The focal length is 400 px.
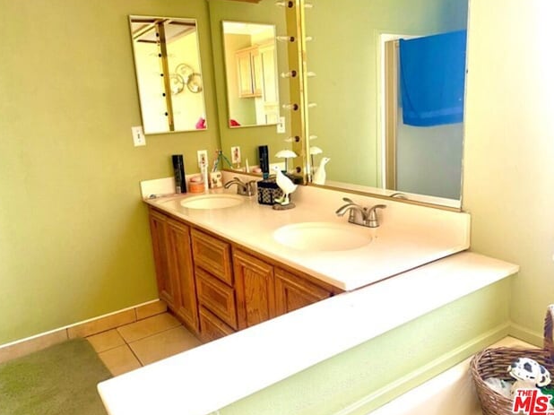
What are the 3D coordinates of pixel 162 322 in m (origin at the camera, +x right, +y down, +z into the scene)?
(-0.77, 0.77, 2.69)

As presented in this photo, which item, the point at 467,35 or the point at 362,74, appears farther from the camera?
the point at 362,74

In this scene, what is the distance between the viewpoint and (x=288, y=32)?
210 centimetres

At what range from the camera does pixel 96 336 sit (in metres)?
2.56

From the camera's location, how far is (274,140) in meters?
2.41

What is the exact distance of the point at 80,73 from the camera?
2.32 m

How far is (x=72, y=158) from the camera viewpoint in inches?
93.1

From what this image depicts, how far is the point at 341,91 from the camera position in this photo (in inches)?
80.6

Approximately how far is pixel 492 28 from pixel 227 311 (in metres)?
1.54

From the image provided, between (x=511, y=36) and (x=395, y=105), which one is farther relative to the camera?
(x=395, y=105)

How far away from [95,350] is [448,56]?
7.85 feet

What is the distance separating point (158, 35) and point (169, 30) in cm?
9

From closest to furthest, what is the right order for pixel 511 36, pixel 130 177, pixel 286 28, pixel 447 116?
1. pixel 511 36
2. pixel 447 116
3. pixel 286 28
4. pixel 130 177

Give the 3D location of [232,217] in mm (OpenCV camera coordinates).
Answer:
(-224, 50, 2030)

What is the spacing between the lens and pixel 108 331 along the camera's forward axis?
2.61 m

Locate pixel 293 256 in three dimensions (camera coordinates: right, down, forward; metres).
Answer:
(0.06, 0.17, 1.41)

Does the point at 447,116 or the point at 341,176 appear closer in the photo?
the point at 447,116

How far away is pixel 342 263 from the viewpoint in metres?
1.33

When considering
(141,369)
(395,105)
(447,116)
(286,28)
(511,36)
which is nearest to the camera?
(141,369)

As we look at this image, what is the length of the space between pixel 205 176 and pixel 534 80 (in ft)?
6.81

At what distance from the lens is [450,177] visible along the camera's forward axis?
1.47 meters

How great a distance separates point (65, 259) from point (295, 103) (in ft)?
5.45

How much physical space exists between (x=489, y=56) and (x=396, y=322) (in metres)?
0.87
